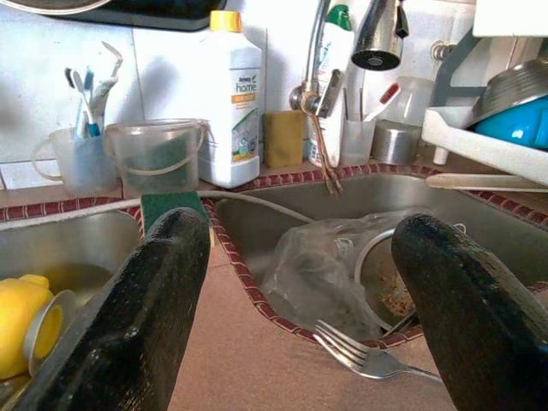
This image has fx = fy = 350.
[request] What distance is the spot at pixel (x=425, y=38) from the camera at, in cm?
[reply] Looks like 62.3 cm.
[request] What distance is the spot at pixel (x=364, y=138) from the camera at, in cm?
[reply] Looks like 58.6 cm.
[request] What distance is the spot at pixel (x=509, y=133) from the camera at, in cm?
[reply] Looks like 56.6 cm.
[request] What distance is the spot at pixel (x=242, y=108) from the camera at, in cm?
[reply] Looks like 44.6 cm.
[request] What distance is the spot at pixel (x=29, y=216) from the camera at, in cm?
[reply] Looks like 40.2 cm.
